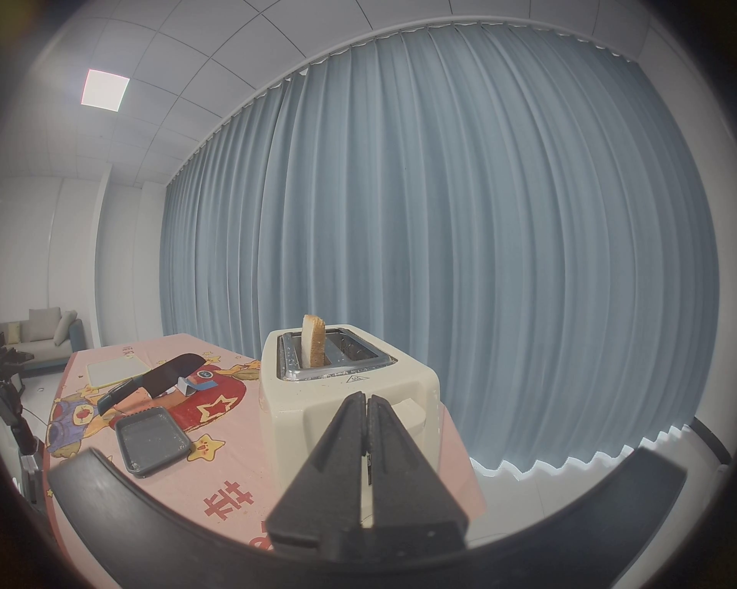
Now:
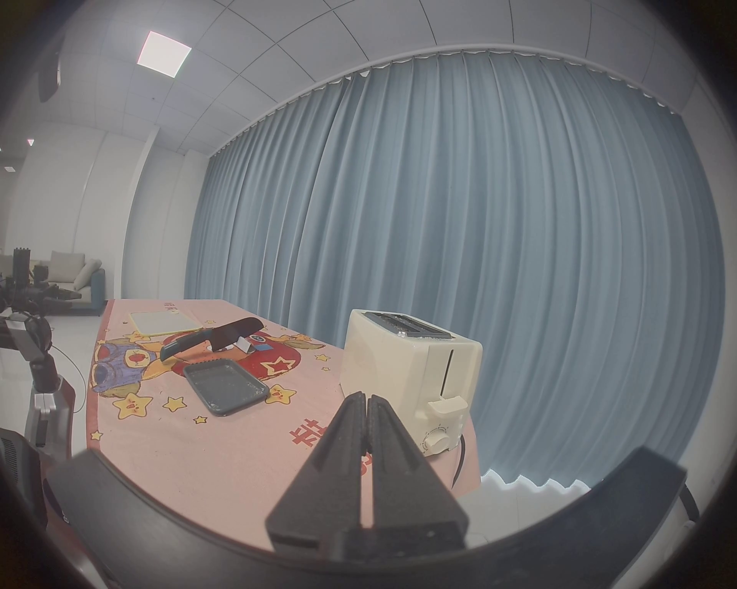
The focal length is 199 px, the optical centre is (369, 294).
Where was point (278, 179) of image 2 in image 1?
[230, 195]
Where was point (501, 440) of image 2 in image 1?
[509, 431]
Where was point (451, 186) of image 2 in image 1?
[405, 166]
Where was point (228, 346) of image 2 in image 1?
[169, 389]
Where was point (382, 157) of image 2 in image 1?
[328, 150]
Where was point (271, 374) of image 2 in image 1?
[204, 420]
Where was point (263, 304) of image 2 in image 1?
[234, 329]
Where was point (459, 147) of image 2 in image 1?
[407, 125]
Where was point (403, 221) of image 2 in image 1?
[358, 213]
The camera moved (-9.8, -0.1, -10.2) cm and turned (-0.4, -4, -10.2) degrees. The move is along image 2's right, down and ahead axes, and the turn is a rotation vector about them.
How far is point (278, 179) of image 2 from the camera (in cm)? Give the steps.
Match in image 1: (230, 195)
Lens distortion: too large to triangulate
Depth ~ 153.3 cm
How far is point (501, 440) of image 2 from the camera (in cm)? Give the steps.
Match in image 1: (509, 431)
Lens distortion: too large to triangulate
Depth ~ 77.4 cm
